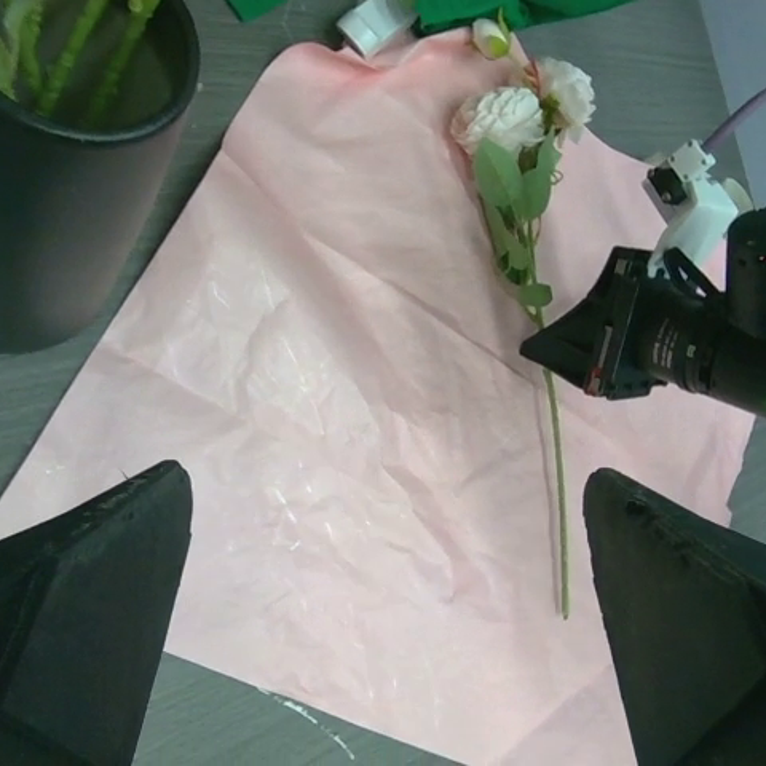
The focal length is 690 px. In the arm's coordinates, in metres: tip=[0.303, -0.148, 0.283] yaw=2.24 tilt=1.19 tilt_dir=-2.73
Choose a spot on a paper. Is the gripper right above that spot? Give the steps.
Paper: pixel (304, 366)
Going straight down, the gripper lands at: (122, 522)
Offset right in the picture ≈ 0.099 m
Offset up in the picture ≈ 0.099 m
Picture right, in the arm's axes = (cos(yaw), sin(yaw)) = (cos(2.24), sin(2.24)) = (-0.620, 0.784)
Picture up, in the arm's axes = (-sin(yaw), cos(yaw)) = (-0.784, -0.620)
Move = offset right · picture right + offset up · picture up = 0.099 · (-0.620, 0.784) + 0.099 · (-0.784, -0.620) = (-0.139, 0.016) m
Goal = tip + move = (0.303, -0.148) + (-0.139, 0.016) = (0.164, -0.132) m
Length of the move = √((-0.139)² + 0.016²) = 0.140 m
Lined up (within 0.02 m)? 0.140 ≥ 0.02, so no
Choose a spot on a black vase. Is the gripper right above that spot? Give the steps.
Black vase: pixel (16, 192)
Going straight down, the gripper lands at: (122, 522)
Offset right in the picture ≈ -0.074 m
Offset up in the picture ≈ 0.087 m
Picture right, in the arm's axes = (cos(yaw), sin(yaw)) = (cos(2.24), sin(2.24)) = (-0.620, 0.784)
Picture up, in the arm's axes = (-sin(yaw), cos(yaw)) = (-0.784, -0.620)
Move = offset right · picture right + offset up · picture up = -0.074 · (-0.620, 0.784) + 0.087 · (-0.784, -0.620) = (-0.022, -0.112) m
Goal = tip + move = (0.303, -0.148) + (-0.022, -0.112) = (0.281, -0.260) m
Length of the move = √((-0.022)² + (-0.112)²) = 0.114 m
Lined up (within 0.02 m)? 0.114 ≥ 0.02, so no
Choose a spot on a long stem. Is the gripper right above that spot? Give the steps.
Long stem: pixel (55, 88)
Going straight down, the gripper lands at: (122, 522)
Offset right in the picture ≈ -0.068 m
Offset up in the picture ≈ 0.123 m
Picture right, in the arm's axes = (cos(yaw), sin(yaw)) = (cos(2.24), sin(2.24)) = (-0.620, 0.784)
Picture up, in the arm's axes = (-sin(yaw), cos(yaw)) = (-0.784, -0.620)
Move = offset right · picture right + offset up · picture up = -0.068 · (-0.620, 0.784) + 0.123 · (-0.784, -0.620) = (-0.054, -0.130) m
Goal = tip + move = (0.303, -0.148) + (-0.054, -0.130) = (0.249, -0.278) m
Length of the move = √((-0.054)² + (-0.130)²) = 0.141 m
Lined up (within 0.02 m)? 0.141 ≥ 0.02, so no
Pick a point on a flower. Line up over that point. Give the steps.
Flower: pixel (497, 115)
Going straight down, the gripper lands at: (122, 522)
Offset right in the picture ≈ 0.227 m
Offset up in the picture ≈ 0.301 m
Picture right, in the arm's axes = (cos(yaw), sin(yaw)) = (cos(2.24), sin(2.24)) = (-0.620, 0.784)
Picture up, in the arm's axes = (-sin(yaw), cos(yaw)) = (-0.784, -0.620)
Move = offset right · picture right + offset up · picture up = 0.227 · (-0.620, 0.784) + 0.301 · (-0.784, -0.620) = (-0.377, -0.009) m
Goal = tip + move = (0.303, -0.148) + (-0.377, -0.009) = (-0.074, -0.157) m
Length of the move = √((-0.377)² + (-0.009)²) = 0.377 m
Lined up before moving (within 0.02 m)? 0.377 ≥ 0.02, so no
